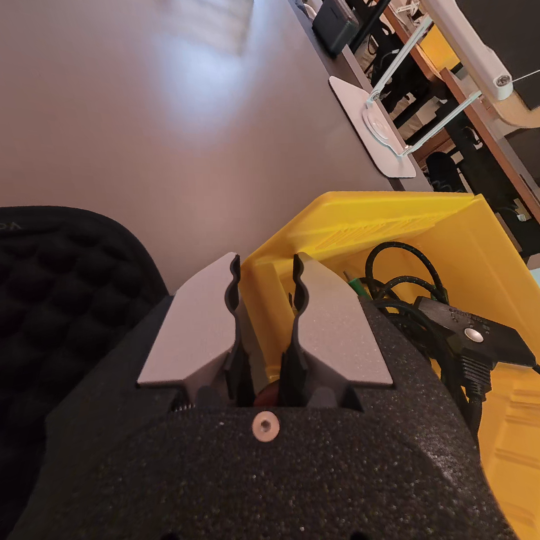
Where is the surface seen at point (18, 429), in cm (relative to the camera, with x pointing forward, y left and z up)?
(8.4, 9.4, -5.9)

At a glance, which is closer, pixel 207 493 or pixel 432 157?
pixel 207 493

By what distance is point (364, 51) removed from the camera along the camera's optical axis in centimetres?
179.1

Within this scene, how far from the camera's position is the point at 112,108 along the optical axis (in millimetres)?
174

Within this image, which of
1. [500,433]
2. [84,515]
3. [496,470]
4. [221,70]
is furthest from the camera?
[221,70]

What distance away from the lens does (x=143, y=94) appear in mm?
195

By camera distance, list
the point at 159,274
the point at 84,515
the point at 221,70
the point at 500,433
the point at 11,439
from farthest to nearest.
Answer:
the point at 221,70 > the point at 500,433 > the point at 159,274 > the point at 11,439 > the point at 84,515

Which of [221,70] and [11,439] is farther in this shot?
[221,70]

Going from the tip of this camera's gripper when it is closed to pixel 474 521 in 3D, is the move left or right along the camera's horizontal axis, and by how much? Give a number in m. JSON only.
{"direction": "right", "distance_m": 0.038}

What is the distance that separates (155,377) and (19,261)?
9.5 cm

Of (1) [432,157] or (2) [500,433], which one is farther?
(1) [432,157]

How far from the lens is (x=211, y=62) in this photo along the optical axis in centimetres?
26.0

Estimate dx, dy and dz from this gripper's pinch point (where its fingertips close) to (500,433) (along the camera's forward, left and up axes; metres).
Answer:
(0.048, -0.197, -0.147)

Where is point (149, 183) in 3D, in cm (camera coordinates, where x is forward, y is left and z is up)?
(16.9, 9.0, 6.5)

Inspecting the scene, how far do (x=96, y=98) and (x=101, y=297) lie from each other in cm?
16.0

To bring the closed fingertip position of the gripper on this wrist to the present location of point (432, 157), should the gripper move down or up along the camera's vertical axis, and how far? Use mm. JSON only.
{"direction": "up", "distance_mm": 813}

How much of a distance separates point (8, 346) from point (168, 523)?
0.103 meters

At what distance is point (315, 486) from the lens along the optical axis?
4.2 cm

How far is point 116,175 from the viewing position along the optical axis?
158 mm

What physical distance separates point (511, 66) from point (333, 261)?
351mm

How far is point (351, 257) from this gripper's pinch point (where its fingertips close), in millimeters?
138

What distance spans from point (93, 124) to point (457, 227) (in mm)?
373

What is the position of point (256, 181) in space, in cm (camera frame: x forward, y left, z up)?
(22.8, 1.3, 8.9)

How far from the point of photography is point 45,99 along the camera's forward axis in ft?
0.498

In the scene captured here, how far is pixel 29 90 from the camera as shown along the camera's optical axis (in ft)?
0.487

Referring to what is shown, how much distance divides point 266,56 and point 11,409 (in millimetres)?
452

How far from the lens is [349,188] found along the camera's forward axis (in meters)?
0.320
